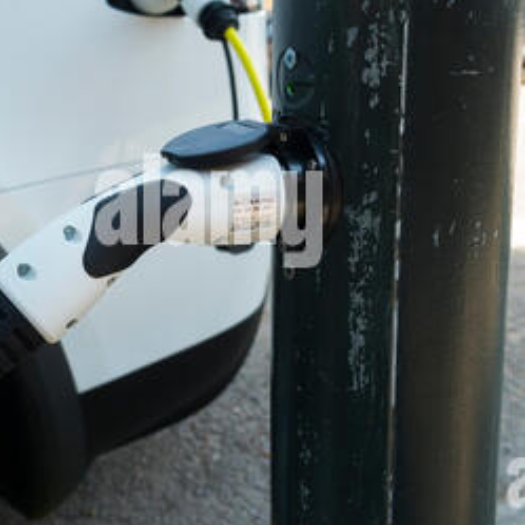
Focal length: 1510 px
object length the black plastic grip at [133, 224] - 3.7 inches.
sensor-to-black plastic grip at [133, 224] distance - 44.9 inches.
